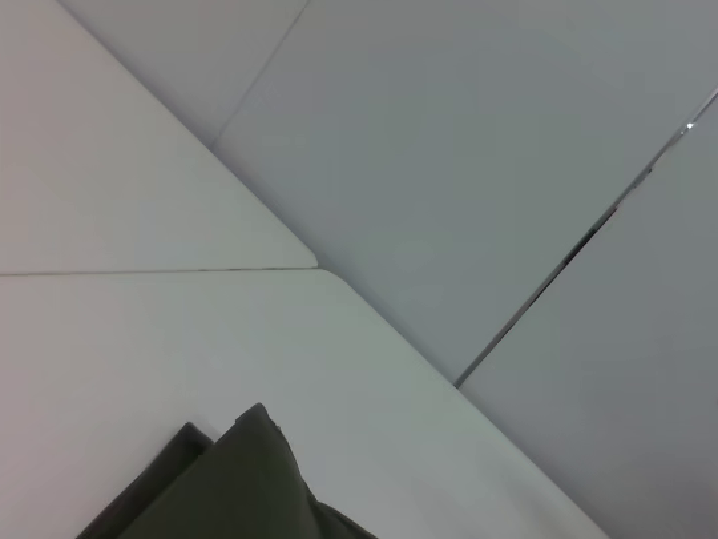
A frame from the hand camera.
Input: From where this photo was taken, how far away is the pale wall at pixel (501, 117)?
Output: The camera is 75.5 cm from the pale wall at pixel (501, 117).
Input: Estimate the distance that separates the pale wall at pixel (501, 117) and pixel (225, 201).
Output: ~27.5 cm
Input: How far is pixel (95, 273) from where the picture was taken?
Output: Maybe 52.3 cm.
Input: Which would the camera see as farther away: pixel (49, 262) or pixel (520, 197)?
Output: Pixel (520, 197) is the more distant one.
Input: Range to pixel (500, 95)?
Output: About 75.5 cm from the camera.
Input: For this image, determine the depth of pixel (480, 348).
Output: Around 77.0 cm.
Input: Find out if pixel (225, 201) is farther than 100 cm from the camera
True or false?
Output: False.
